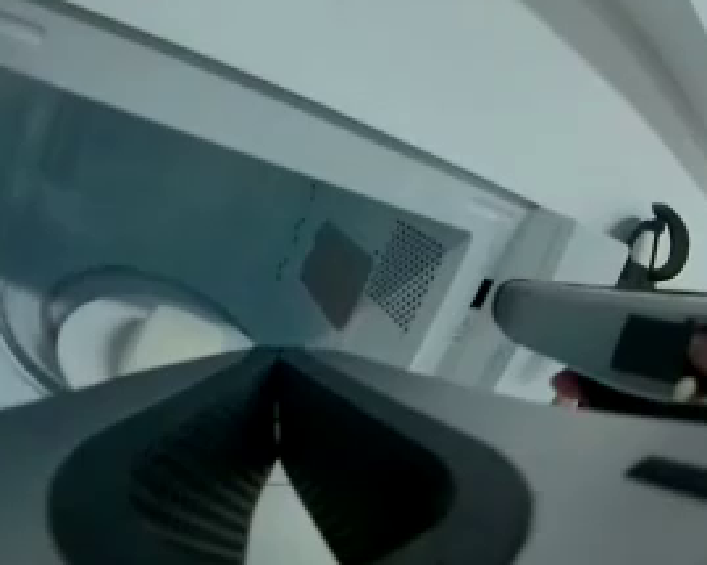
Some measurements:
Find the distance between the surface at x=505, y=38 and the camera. Around 519 mm
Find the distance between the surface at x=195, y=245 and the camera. Around 412 mm
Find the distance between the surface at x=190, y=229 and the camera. Around 405 mm
